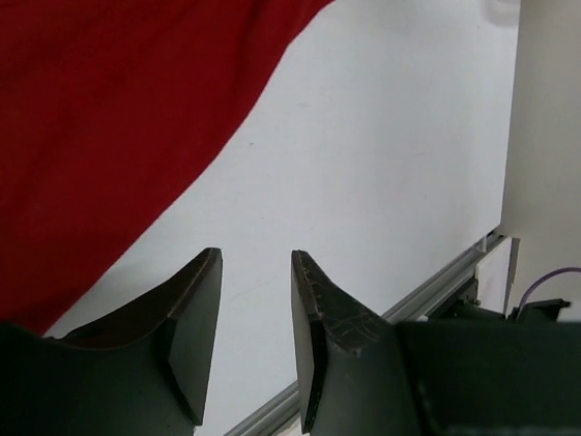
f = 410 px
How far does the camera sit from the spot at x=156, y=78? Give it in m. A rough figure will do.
0.19
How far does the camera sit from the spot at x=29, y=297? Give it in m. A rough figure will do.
0.16
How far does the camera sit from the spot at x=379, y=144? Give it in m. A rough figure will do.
0.36
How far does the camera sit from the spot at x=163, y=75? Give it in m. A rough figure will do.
0.19
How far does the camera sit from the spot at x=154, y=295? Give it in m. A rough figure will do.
0.10
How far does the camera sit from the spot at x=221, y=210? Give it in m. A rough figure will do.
0.23
